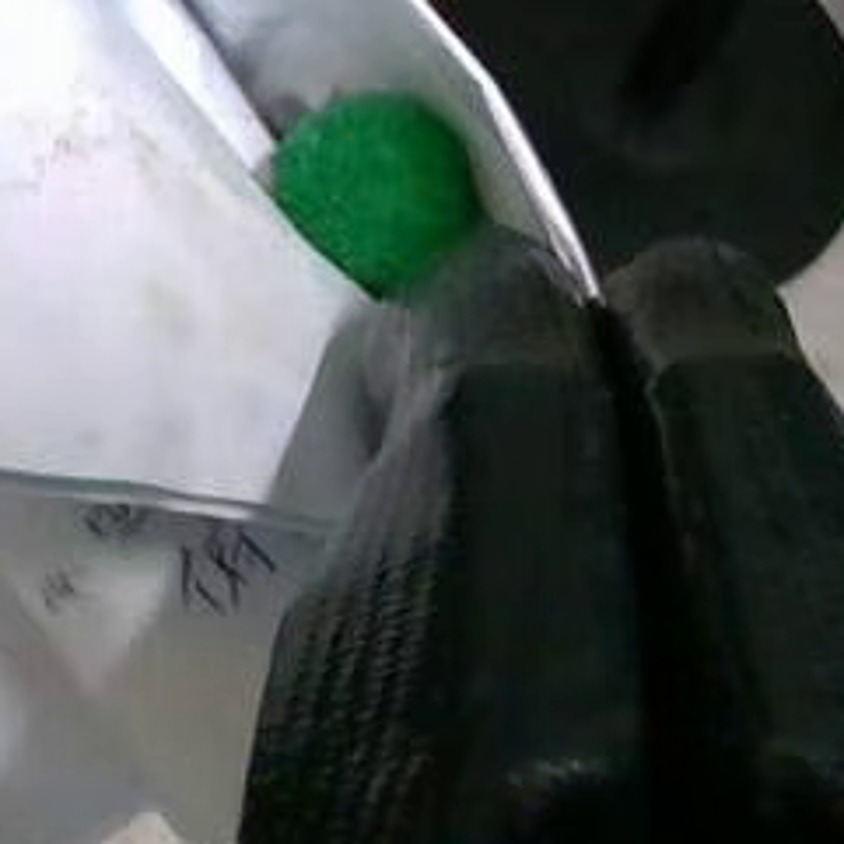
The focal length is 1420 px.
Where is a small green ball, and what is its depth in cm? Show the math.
Position in the image: (369, 187)
Endpoints: (309, 244), (446, 119)
Span in pixels = √((446 − 309)² + (244 − 119)²) = 185 px
Real span ≈ 1.5 cm
Depth = focal length × real span ÷ span in pixels = 1420 × 1.5 ÷ 185 = 11.5 cm
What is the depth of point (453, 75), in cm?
11.5
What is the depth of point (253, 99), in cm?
12.5
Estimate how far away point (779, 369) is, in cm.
7.4
